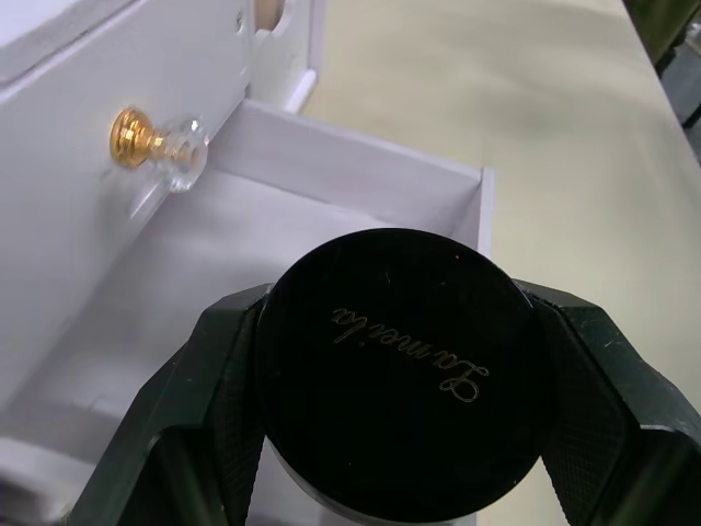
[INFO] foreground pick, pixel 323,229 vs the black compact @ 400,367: black compact @ 400,367
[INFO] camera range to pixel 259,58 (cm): 18.7
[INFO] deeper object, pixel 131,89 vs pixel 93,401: pixel 93,401
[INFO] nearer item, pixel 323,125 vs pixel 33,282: pixel 33,282
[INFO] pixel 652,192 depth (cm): 26.5
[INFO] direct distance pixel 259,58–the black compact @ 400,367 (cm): 16.3
